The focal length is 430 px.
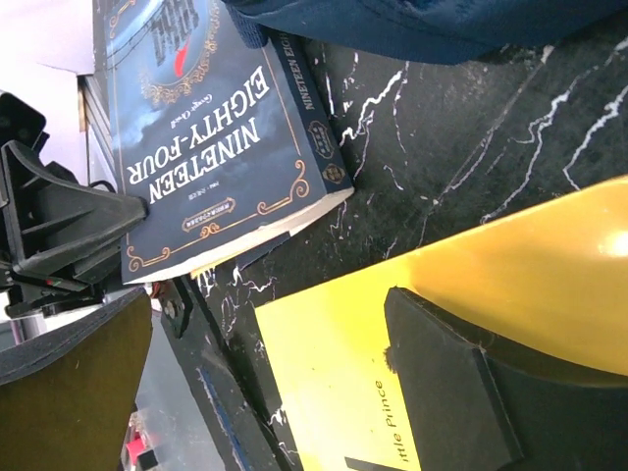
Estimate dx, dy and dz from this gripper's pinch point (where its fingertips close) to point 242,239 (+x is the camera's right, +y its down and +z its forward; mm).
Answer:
(-14, -17, 63)

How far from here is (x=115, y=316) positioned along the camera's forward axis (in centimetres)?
11.0

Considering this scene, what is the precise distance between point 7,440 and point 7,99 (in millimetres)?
319

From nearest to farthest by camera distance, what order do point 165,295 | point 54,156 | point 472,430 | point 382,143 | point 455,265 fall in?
point 472,430 → point 455,265 → point 382,143 → point 165,295 → point 54,156

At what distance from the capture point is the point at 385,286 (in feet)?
0.57

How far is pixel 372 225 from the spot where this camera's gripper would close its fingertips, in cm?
7.1

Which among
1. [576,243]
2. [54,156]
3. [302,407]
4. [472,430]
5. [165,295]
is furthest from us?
[54,156]

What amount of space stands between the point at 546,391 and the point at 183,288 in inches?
15.72

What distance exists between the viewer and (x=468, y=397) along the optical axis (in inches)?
3.54

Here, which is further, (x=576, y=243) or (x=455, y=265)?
(x=455, y=265)

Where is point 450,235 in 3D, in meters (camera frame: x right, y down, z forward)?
(0.050, 0.000, 0.164)

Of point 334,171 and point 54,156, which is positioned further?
point 54,156

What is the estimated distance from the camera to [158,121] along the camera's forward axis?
25.7cm

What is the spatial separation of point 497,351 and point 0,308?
1.572ft

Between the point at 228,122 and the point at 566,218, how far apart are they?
0.527ft

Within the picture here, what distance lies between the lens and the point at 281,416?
0.30 m

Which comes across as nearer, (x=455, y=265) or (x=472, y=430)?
(x=472, y=430)

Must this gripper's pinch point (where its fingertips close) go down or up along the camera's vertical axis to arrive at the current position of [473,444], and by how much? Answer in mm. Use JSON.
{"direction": "down", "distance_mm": 23}

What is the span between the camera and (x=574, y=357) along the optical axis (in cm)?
12.4

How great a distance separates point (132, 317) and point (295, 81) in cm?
13.1

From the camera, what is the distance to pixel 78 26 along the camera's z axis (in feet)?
1.76

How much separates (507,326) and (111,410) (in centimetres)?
11.9

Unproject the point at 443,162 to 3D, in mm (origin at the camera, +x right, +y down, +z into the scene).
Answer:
(47, -27, 161)

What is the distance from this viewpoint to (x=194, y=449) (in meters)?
0.50

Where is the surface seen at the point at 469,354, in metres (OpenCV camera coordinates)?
(0.031, 0.024, 0.089)

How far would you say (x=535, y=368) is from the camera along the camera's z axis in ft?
0.25

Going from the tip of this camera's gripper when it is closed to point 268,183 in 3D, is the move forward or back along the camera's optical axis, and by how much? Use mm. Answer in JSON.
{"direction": "forward", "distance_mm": 53}
